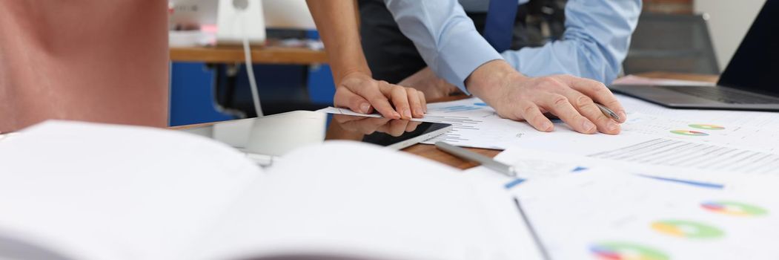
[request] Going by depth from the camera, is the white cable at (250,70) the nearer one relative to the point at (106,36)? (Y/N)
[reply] N.
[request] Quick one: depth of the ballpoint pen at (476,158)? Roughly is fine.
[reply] Around 0.9 meters.
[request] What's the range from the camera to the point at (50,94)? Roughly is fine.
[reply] Around 1.2 meters.
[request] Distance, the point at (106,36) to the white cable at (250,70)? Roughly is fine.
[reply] Around 1.0 meters.
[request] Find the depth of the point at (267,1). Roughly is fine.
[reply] Around 2.5 meters.
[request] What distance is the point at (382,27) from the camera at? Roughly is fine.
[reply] Around 2.0 meters.
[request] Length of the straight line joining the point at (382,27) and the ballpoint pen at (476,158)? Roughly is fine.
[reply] Around 1.0 meters.
